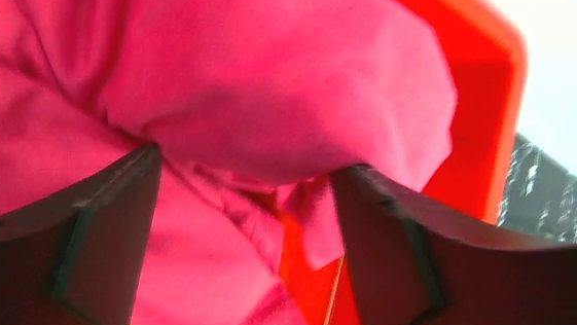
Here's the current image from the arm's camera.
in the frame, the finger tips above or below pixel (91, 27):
below
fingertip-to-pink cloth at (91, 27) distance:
7.0 cm
